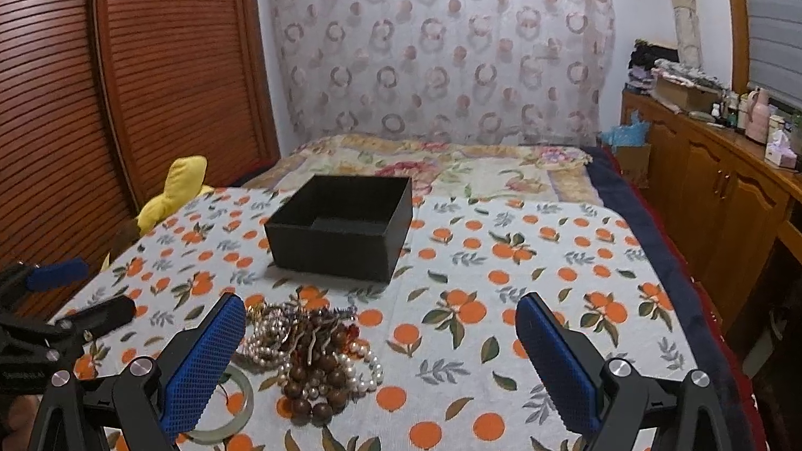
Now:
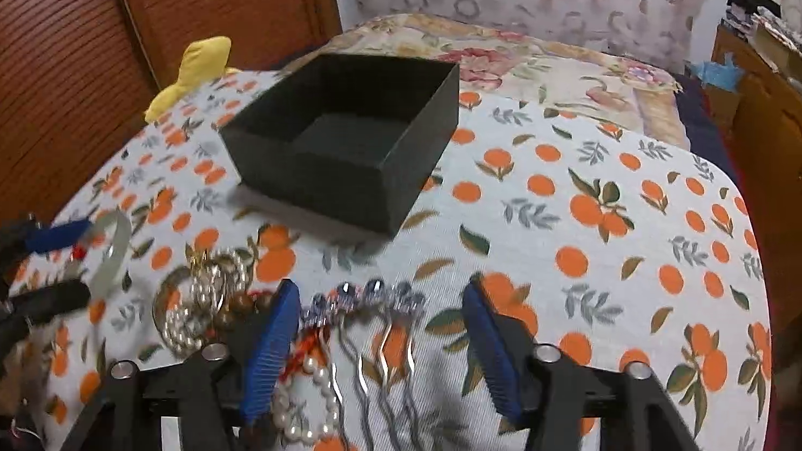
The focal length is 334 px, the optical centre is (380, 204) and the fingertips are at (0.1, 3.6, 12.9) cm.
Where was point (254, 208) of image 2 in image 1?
[287, 278]
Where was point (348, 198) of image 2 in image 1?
[361, 260]
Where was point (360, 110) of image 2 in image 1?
[344, 215]
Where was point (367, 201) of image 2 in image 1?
[372, 262]
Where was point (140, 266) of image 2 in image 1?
[195, 323]
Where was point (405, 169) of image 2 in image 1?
[392, 241]
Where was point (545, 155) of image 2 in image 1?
[472, 227]
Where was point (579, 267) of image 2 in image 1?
[504, 279]
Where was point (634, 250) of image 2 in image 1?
[538, 264]
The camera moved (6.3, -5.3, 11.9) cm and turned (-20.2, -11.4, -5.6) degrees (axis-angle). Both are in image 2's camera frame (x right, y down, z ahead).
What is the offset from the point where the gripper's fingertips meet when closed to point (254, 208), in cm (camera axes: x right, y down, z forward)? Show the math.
In image 1: (287, 278)
Lens distortion: small
With the camera's turn undone = (287, 278) rotated by (20.2, 11.4, 5.6) degrees = (356, 152)
Disparity in x = 356 - 254 = 102 px
Pixels from centre = 356 - 380 = -24 px
Depth = (focal length * move right - pixels from centre * move ahead) / disparity = (334 * 6.3 - (-24) * 11.9) / 102 = (2104.2 - (-285.6)) / 102 = 2389.8 / 102 = 23.4 cm
Right of the camera ~ -9.3 cm
Down from the camera ~ 0.3 cm
Offset = (right, down, depth) - fingertips = (-9.3, 0.3, 23.4) - (0.1, 3.6, 12.9) = (-9.4, -3.3, 10.5) cm
Is that point where the fingertips would close? no
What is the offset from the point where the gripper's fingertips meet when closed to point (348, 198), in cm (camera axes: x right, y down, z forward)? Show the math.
In image 1: (361, 260)
Lens distortion: small
With the camera's turn undone = (361, 260) rotated by (20.2, 11.4, 5.6) degrees = (429, 142)
Disparity in x = 429 - 348 = 81 px
Pixels from centre = 429 - 380 = 49 px
Depth = (focal length * move right - pixels from centre * move ahead) / disparity = (334 * 6.3 - 49 * 11.9) / 81 = (2104.2 - 583.1) / 81 = 1521.1 / 81 = 18.8 cm
Right of the camera = (x - centre x) * depth / focal length = (348 - 380) * 18.8 / 334 = -1.8 cm
Down from the camera = (y - centre y) * depth / focal length = (198 - 204) * 18.8 / 334 = -0.3 cm
Offset = (right, down, depth) - fingertips = (-1.8, -0.3, 18.8) - (0.1, 3.6, 12.9) = (-1.9, -3.9, 5.9) cm
Is that point where the fingertips would close? no
